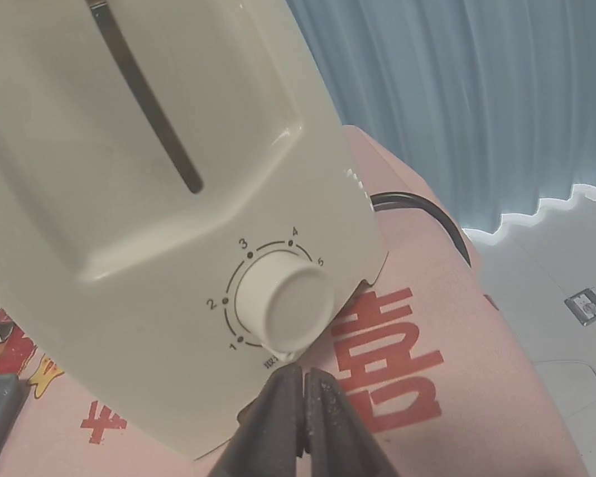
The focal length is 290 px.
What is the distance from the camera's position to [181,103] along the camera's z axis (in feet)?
0.235

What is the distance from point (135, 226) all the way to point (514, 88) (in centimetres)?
114.0

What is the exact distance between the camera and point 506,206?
1.011 m

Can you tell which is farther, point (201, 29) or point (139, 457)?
point (139, 457)

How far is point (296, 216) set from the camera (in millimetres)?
96

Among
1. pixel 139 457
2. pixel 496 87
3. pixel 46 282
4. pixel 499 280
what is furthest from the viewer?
pixel 499 280

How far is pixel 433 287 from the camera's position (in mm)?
122

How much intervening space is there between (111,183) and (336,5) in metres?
0.860

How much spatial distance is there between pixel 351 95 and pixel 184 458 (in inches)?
34.77

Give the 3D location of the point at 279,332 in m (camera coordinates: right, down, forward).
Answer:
(-0.005, 0.027, 0.080)

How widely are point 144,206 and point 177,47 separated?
0.148 ft

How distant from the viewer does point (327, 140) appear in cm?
10.2

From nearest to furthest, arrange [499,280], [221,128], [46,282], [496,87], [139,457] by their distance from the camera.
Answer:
1. [46,282]
2. [221,128]
3. [139,457]
4. [496,87]
5. [499,280]

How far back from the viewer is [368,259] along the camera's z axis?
0.127 meters

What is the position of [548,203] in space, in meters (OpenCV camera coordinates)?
(1.103, -0.141, 1.017)

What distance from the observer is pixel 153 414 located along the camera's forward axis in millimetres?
78

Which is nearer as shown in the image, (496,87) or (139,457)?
(139,457)

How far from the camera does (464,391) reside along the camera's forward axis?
8.4 centimetres

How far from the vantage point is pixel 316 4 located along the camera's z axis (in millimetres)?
646

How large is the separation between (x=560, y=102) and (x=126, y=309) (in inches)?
52.24

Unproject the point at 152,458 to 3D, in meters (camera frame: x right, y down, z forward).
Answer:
(-0.064, 0.097, 0.102)

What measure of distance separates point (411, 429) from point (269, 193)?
8.8 centimetres

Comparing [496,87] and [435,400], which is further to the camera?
[496,87]
